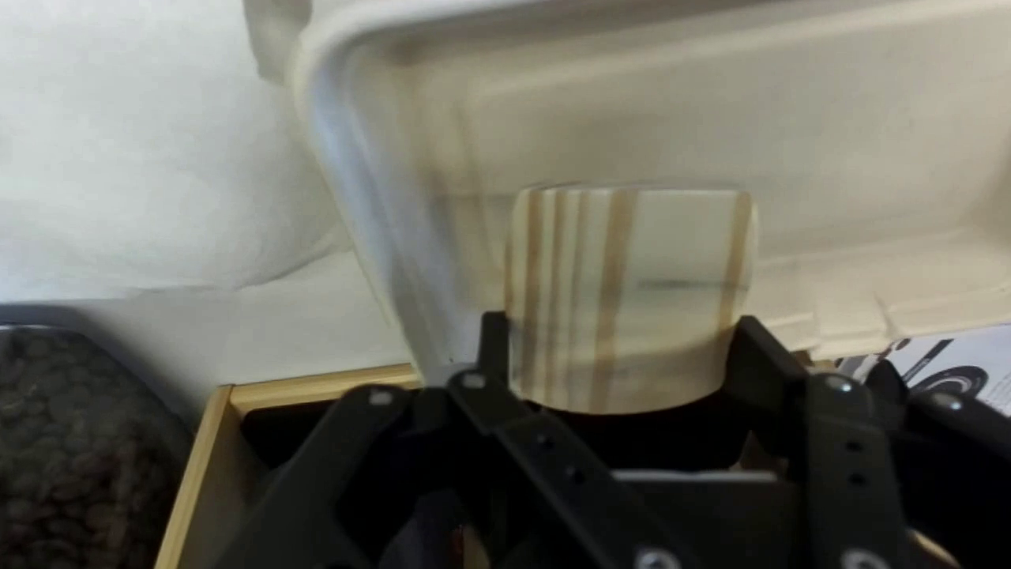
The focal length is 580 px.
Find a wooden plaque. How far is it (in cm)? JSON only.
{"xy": [633, 277], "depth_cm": 15.5}
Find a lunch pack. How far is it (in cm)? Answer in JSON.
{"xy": [789, 118], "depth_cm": 18.5}
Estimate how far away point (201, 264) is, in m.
0.180
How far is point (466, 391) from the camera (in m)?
0.118
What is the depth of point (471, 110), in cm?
16.9
